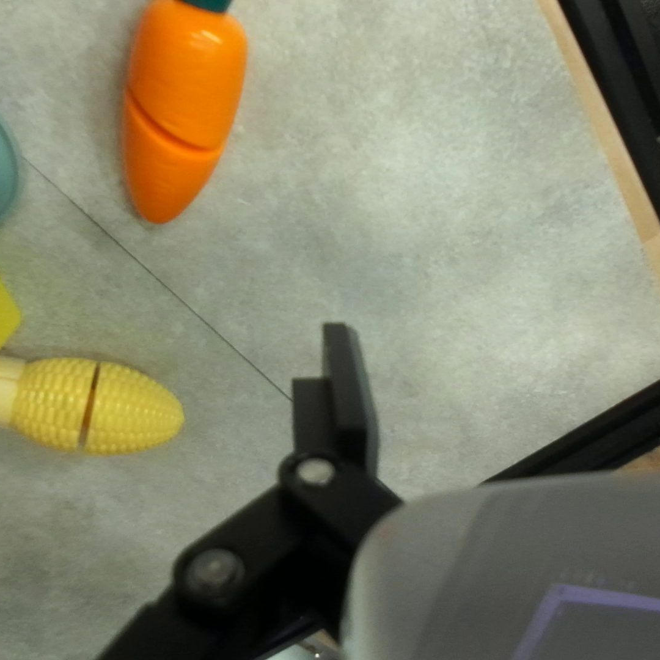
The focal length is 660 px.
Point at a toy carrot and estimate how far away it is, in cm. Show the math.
Position in the image: (189, 58)
Endpoints: (125, 101), (233, 117)
Size in pixels = sqrt((233 - 125)^2 + (117 - 101)^2) = 109 px
Physical size: about 3.2 cm
Distance from the camera = focal length * physical size / size in pixels = 660 * 3.2 / 109 = 19.4 cm
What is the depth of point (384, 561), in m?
0.075
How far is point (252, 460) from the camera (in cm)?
32.1
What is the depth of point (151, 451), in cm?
30.9
